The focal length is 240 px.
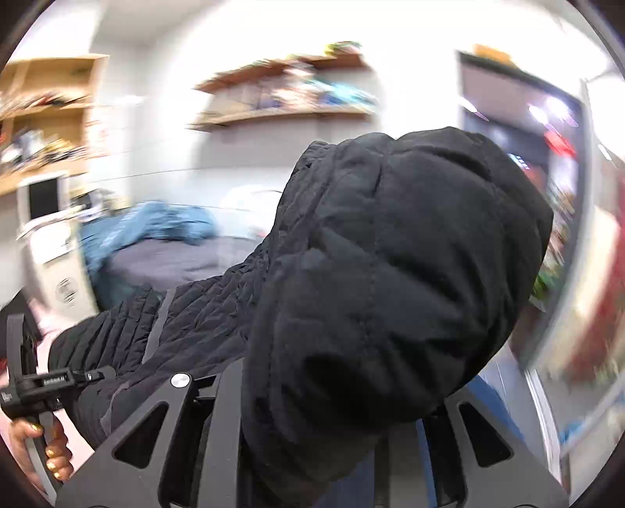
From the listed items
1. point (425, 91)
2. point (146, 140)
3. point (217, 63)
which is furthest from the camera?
point (146, 140)

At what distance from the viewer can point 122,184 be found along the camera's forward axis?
2.000m

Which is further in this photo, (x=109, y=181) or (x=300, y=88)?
(x=109, y=181)

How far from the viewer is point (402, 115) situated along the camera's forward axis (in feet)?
3.253

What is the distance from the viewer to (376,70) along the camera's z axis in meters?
0.947

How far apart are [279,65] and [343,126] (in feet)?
1.701

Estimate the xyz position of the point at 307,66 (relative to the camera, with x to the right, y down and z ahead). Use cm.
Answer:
(0.0, -100.5, 97.4)

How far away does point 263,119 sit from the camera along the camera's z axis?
1.261 meters

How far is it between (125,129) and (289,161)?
88.29 inches

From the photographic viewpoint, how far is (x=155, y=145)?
169.5 cm

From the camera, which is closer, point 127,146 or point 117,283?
point 117,283

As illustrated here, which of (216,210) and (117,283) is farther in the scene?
(216,210)

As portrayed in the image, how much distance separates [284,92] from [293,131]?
247 millimetres

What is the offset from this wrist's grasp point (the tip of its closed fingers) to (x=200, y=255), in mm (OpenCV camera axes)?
(-576, -37, 1069)

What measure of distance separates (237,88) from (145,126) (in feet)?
4.198

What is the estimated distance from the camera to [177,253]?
1265mm

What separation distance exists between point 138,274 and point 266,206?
2.810 feet

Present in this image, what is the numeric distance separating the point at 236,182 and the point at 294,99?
67.6 centimetres

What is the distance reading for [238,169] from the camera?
1433 millimetres

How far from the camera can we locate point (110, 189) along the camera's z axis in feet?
6.056

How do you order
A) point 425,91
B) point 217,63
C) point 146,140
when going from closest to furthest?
point 425,91, point 217,63, point 146,140

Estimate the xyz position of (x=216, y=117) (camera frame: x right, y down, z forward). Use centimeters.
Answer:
(-57.9, -88.4, 125.9)

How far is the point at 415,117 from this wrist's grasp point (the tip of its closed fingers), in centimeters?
124.6

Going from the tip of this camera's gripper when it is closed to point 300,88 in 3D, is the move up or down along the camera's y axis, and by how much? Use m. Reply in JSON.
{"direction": "up", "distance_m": 0.875}

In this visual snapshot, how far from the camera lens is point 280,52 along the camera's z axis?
1060 mm

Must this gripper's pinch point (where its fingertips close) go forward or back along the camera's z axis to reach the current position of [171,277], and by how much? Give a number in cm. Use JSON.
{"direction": "forward", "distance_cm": 81.9}

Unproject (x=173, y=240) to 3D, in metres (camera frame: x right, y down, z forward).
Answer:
(-0.921, -0.100, 1.460)
